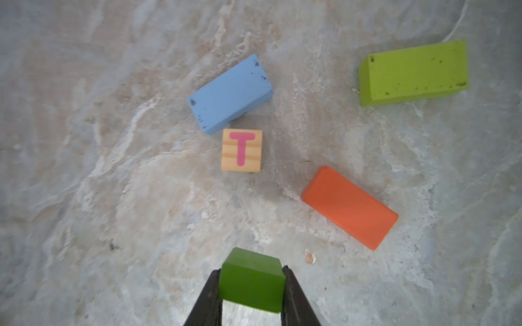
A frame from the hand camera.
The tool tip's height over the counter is 6.0 cm.
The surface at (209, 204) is 0.0 cm above the counter.
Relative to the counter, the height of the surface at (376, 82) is 1.5 cm.
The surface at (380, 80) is 1.5 cm above the counter.
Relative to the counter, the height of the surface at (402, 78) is 1.5 cm.
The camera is 15.2 cm above the counter.
